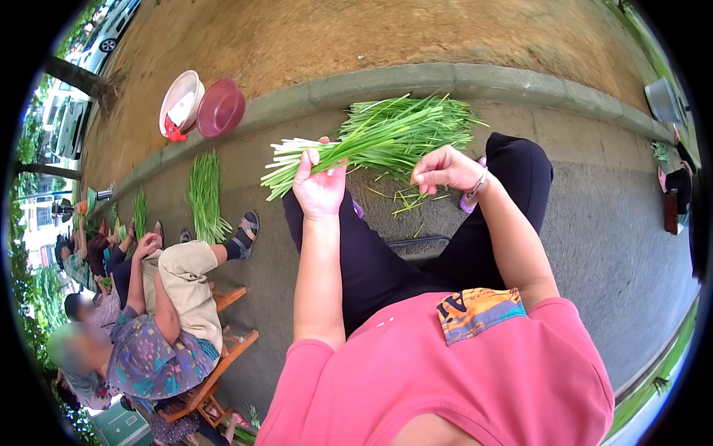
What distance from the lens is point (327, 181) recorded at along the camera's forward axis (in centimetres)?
36.5

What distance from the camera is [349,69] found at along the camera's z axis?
720mm

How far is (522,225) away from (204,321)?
3.027 feet

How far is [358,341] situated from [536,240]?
0.30 m

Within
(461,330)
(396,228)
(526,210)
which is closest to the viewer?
(461,330)

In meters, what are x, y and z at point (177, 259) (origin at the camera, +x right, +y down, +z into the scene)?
(-0.618, 0.114, 0.592)

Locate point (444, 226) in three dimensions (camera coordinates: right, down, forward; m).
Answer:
(0.311, 0.002, 0.784)

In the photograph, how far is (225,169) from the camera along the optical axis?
96.5 cm

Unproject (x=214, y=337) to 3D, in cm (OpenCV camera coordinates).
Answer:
(-52.4, 40.5, 63.5)

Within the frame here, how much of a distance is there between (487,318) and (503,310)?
0.02 meters

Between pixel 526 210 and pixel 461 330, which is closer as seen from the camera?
pixel 461 330

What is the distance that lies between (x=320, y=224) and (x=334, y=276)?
0.09 m

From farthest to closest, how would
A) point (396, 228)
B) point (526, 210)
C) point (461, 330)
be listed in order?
point (396, 228) > point (526, 210) > point (461, 330)

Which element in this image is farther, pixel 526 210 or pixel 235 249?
pixel 235 249

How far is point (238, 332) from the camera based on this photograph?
1.05 m

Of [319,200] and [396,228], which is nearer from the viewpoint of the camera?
[319,200]

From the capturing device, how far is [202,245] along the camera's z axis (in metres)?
0.67

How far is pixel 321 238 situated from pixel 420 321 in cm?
18.9

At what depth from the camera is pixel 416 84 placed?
0.62 metres

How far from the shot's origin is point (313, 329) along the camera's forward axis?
0.32m

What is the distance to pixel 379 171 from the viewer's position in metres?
0.82

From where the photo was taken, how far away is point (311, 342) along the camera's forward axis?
28.4 cm

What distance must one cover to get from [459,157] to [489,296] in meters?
0.20
